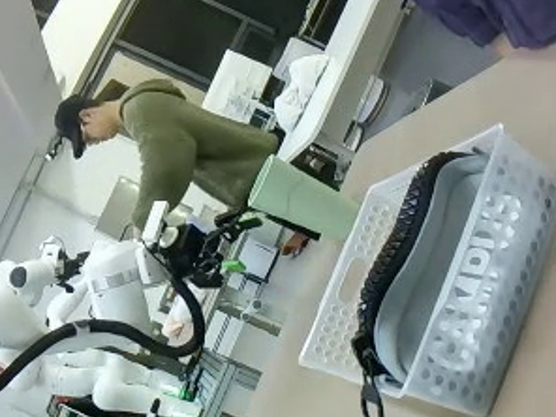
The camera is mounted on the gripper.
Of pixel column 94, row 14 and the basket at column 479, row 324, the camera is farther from pixel column 94, row 14.
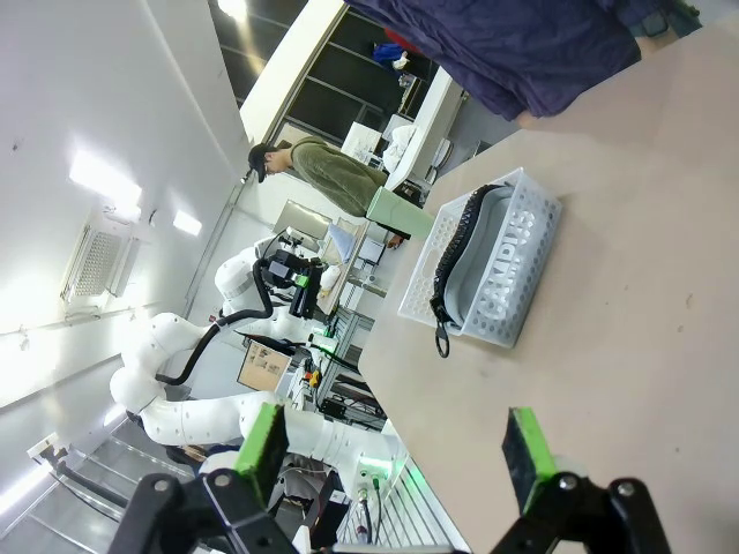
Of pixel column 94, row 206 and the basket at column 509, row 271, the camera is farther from pixel column 94, row 206.
